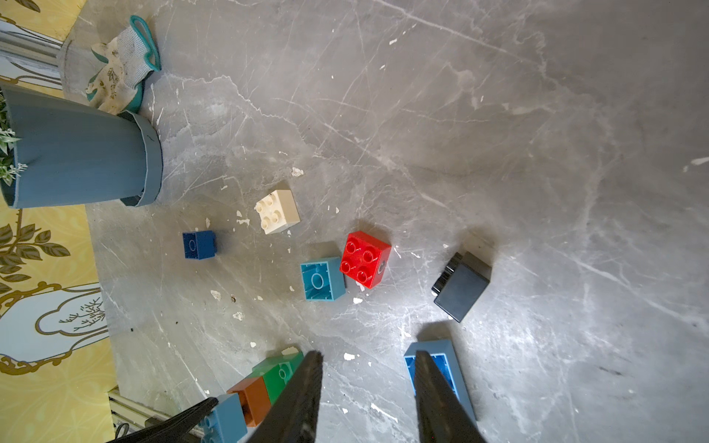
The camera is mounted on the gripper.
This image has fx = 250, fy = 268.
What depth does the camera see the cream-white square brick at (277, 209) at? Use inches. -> 9.3
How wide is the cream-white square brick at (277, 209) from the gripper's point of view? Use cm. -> 3.6
